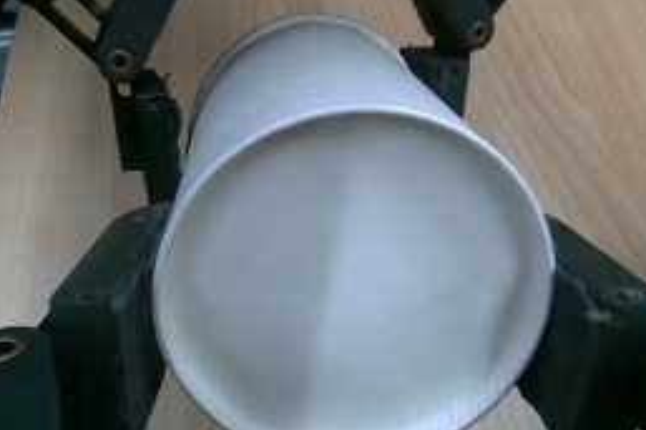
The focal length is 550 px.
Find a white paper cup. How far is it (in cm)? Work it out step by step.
Location: (355, 275)
Opposite edges: (192, 396), (464, 124)
Span in the image = √((464 - 192)² + (396 - 124)²) = 385 px
True span ≈ 5.2 cm
Depth = focal length × true span / span in the image = 550 × 5.2 / 385 = 7.4 cm
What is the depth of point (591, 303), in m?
0.071
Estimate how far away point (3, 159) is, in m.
0.232
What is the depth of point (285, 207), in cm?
7.3
